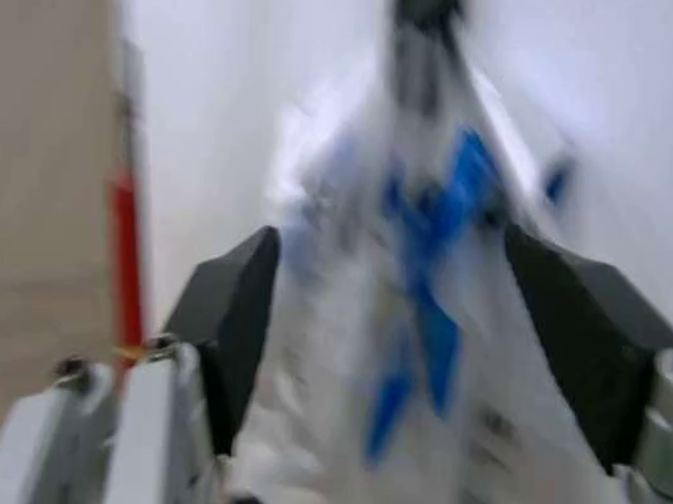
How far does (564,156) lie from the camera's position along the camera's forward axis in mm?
285

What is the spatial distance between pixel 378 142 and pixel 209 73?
1.333ft

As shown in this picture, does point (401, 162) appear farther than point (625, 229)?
Yes

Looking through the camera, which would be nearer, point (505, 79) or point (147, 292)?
point (505, 79)

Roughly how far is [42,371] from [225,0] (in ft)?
3.209

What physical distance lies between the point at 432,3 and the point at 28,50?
211.5cm

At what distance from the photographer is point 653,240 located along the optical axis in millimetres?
260

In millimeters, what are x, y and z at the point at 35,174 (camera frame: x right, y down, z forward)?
(-1372, -267, 1891)

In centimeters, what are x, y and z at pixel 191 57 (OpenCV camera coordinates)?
(-24.8, -25.1, 70.7)

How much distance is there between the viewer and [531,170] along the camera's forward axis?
0.273 m

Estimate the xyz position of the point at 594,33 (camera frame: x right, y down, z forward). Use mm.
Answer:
(179, -114, 276)

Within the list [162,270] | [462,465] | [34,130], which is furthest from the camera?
[34,130]

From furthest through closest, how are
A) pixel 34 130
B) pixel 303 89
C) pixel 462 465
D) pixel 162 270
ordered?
pixel 34 130
pixel 162 270
pixel 303 89
pixel 462 465

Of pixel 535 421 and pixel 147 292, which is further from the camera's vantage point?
pixel 147 292

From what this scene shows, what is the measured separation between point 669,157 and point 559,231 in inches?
2.87

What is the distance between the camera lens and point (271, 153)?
560mm

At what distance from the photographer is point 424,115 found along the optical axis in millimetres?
360

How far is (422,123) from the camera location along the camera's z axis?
0.362 m

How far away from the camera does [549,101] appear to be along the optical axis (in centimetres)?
30.0

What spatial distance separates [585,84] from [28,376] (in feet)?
4.371

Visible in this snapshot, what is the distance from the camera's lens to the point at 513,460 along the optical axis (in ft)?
1.042

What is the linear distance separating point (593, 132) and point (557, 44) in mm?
56

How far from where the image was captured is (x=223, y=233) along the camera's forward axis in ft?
2.199
